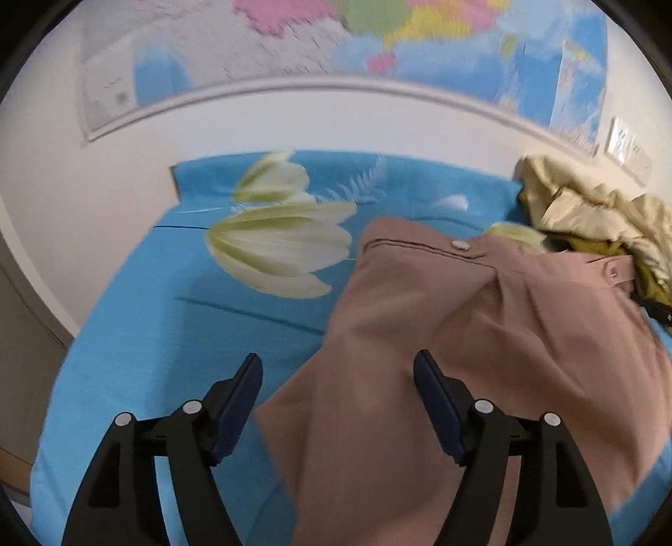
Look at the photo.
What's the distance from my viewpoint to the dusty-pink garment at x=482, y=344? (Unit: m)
Looks like 0.13 m.
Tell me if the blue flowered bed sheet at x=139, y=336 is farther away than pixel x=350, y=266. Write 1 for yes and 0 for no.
0
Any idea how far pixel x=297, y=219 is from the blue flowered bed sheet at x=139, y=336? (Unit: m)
approx 0.20 m
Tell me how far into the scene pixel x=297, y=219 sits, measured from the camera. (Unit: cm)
Close to 28 cm.
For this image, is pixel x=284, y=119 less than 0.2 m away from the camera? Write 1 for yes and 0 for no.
0
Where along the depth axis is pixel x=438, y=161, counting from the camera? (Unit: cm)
Approximately 31 cm.
